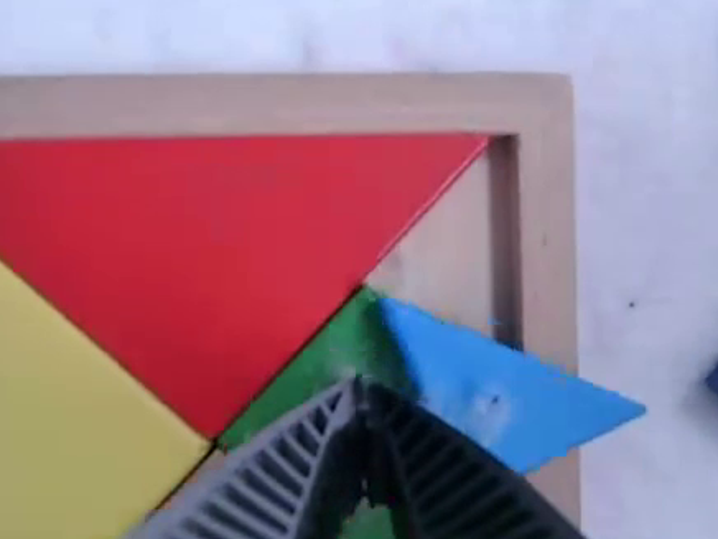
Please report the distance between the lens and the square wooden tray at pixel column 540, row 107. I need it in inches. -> Approx. 4.8 in.
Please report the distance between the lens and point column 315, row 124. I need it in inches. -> Approx. 4.8 in.
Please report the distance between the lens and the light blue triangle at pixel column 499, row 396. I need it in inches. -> Approx. 4.6 in.
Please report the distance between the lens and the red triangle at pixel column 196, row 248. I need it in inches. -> Approx. 4.8 in.
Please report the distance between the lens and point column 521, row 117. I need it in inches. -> Approx. 4.8 in.
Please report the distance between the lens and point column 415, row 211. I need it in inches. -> Approx. 4.8 in.
